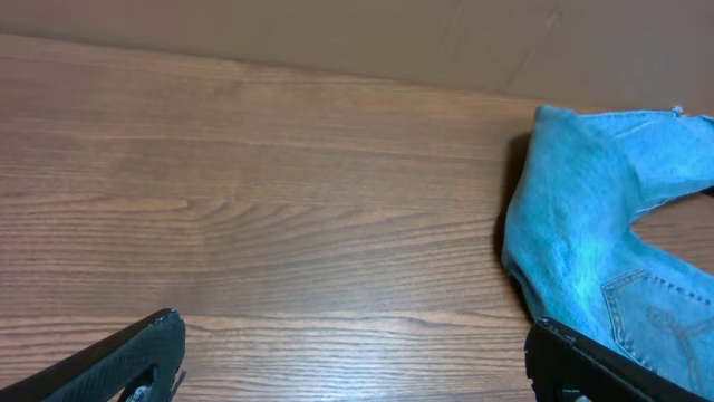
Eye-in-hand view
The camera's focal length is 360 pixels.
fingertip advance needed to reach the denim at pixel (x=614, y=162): 31.8cm
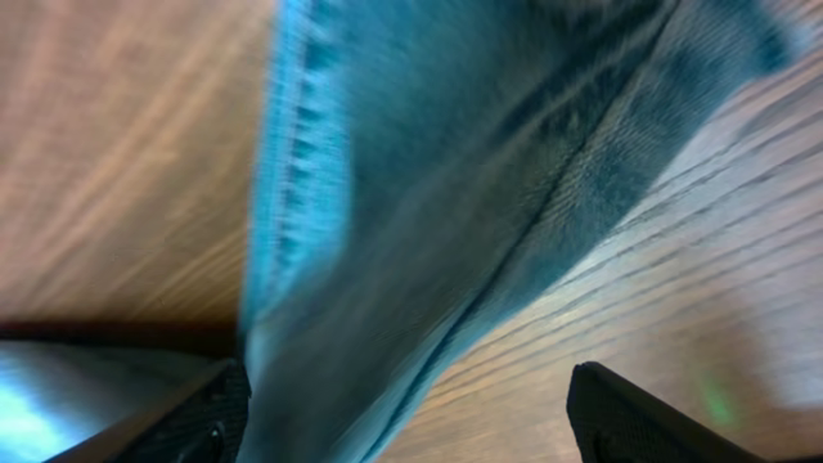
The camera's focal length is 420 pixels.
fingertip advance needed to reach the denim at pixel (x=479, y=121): 6.4cm
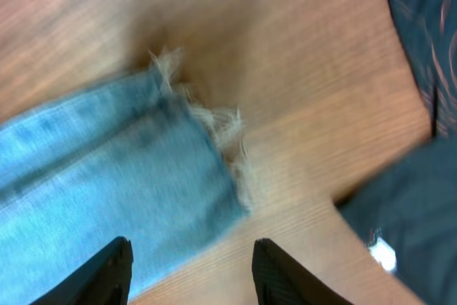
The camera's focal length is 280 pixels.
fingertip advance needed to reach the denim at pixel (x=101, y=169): 8.9cm
